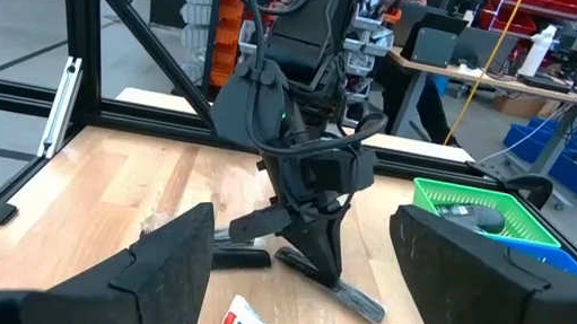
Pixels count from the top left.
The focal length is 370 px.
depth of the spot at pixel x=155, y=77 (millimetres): 2700
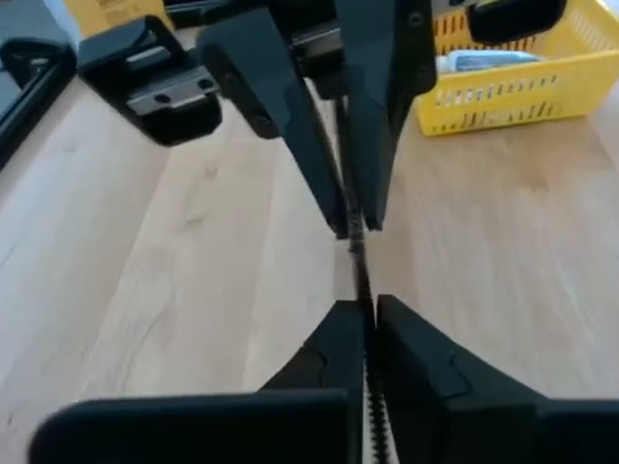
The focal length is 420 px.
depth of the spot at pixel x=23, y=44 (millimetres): 474
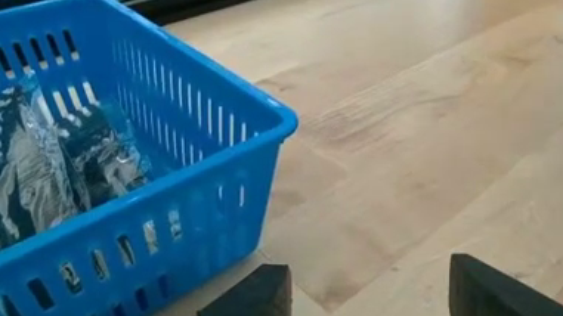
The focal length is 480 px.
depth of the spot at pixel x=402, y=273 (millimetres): 159
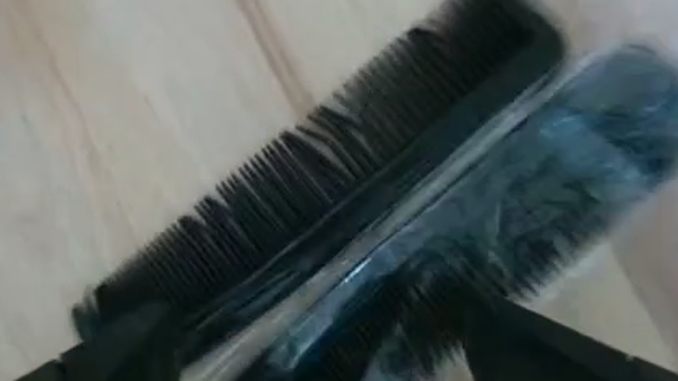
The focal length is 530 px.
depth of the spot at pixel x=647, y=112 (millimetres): 124
